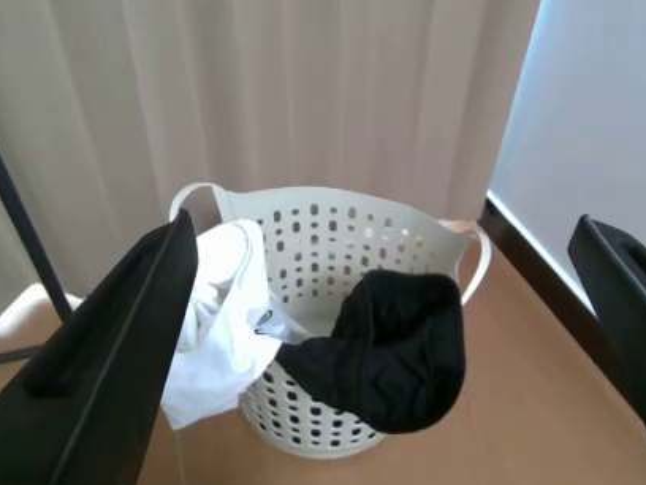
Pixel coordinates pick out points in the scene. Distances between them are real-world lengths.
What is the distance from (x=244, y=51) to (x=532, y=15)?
1.867ft

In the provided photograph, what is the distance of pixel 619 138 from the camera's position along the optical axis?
0.90 metres

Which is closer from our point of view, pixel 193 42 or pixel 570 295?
pixel 193 42

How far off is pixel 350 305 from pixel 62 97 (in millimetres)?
646

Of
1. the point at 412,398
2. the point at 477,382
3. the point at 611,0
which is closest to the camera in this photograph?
the point at 412,398

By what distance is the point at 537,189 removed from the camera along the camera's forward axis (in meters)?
1.14

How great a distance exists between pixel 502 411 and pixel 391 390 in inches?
18.00

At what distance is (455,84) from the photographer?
1.09 metres

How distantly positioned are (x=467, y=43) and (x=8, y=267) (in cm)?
104.9

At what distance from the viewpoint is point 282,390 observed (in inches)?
28.21

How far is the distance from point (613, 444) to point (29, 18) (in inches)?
48.77

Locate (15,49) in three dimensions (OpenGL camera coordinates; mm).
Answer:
(-476, 298, -826)

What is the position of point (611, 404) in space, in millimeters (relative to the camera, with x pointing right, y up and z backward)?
(577, -323, -976)

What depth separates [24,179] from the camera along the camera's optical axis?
0.94m

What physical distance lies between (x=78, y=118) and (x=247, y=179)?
32.9cm

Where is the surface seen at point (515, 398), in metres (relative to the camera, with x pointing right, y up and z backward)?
(0.381, -0.308, -0.981)

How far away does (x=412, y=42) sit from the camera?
998 millimetres

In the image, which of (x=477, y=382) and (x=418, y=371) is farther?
(x=477, y=382)

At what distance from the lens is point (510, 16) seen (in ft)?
3.32

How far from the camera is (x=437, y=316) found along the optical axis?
639 millimetres

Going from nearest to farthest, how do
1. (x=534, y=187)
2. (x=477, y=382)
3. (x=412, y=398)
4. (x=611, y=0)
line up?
(x=412, y=398) → (x=611, y=0) → (x=477, y=382) → (x=534, y=187)

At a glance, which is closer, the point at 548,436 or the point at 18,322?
the point at 548,436

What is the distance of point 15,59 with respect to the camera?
32.69 inches
